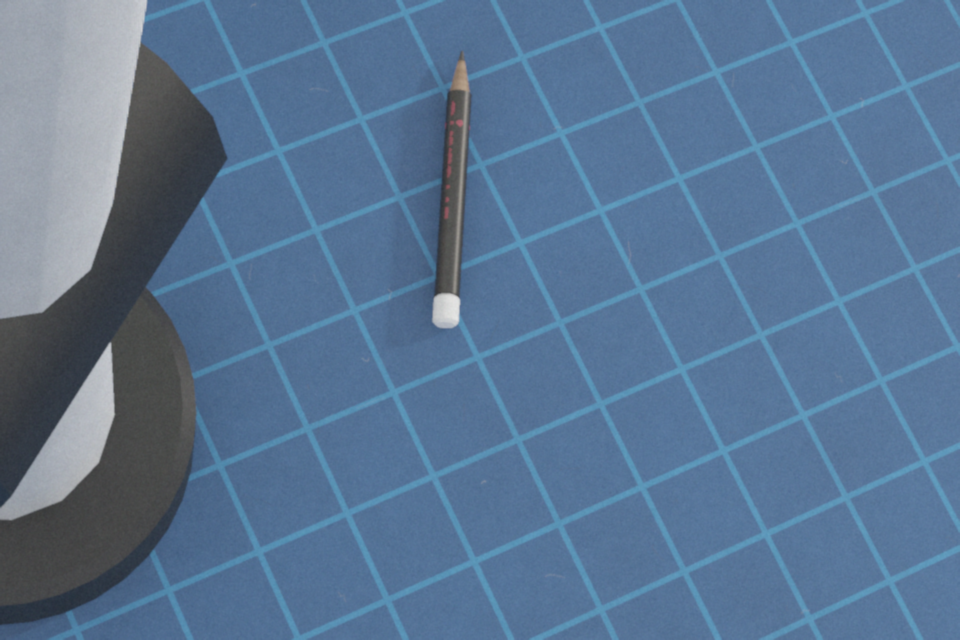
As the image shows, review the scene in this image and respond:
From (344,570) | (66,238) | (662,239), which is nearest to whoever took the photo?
(66,238)

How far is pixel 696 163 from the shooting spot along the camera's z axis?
2.441 feet

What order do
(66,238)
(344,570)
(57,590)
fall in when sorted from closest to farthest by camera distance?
(66,238)
(57,590)
(344,570)

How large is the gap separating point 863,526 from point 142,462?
8.91 inches

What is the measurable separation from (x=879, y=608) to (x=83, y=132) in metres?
0.382

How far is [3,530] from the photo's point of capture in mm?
639

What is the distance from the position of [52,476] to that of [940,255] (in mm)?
303

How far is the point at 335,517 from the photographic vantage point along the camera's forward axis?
2.262 ft

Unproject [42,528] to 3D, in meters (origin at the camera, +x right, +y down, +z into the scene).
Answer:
(-0.123, 0.059, 0.641)

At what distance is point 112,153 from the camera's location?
0.438 meters

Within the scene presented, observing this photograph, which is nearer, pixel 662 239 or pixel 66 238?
pixel 66 238

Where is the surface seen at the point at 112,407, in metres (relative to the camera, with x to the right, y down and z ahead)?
(-0.104, 0.025, 0.644)

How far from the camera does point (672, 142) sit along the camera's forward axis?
745mm

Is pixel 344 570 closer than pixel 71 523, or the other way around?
pixel 71 523

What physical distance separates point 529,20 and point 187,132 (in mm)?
264

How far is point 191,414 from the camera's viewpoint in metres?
0.660

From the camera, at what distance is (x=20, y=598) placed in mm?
637

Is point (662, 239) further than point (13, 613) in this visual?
Yes

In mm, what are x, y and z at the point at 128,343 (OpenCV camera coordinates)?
(-102, 7, 662)

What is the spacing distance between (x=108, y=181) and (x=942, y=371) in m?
0.359

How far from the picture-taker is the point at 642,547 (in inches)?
27.55

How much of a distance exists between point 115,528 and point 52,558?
1.9cm

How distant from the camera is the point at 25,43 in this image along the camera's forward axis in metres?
0.342
